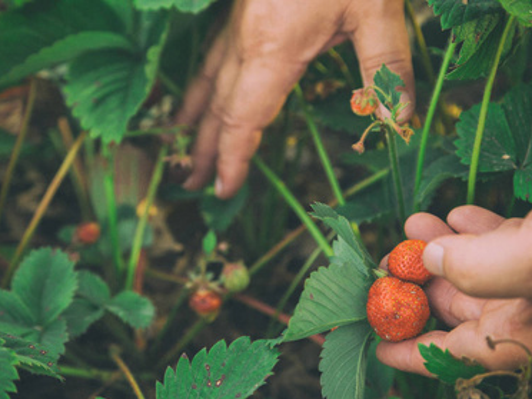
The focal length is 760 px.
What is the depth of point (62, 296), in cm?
38.0
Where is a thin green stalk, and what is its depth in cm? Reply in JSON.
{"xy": [485, 113], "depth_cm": 33.5}
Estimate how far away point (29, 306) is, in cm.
38.4
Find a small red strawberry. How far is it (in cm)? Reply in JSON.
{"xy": [396, 309], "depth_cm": 31.1}
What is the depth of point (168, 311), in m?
0.501
